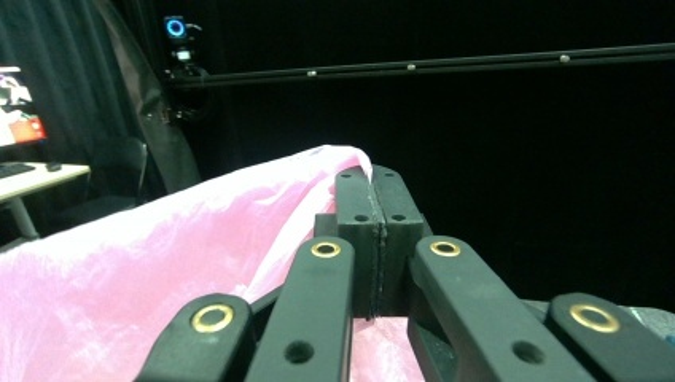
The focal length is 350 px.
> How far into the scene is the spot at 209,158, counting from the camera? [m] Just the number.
1.53
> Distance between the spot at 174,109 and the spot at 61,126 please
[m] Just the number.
1.01
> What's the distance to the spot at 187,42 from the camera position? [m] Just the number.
1.31
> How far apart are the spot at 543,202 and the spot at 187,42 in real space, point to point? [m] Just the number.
1.43
